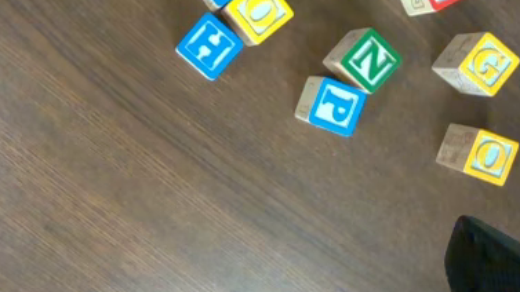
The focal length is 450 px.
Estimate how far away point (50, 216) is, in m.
0.30
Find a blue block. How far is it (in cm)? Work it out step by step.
Pixel: (208, 47)
Endpoints: (193, 66), (226, 28)
Apparent size = √((226 - 193)² + (66 - 28)²) = 50 px
Actual size ≈ 3.1 cm
Depth = focal length · actual size / apparent size = 450 · 3.1 / 50 = 27.9 cm
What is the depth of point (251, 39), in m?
0.27
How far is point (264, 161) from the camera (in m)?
0.31
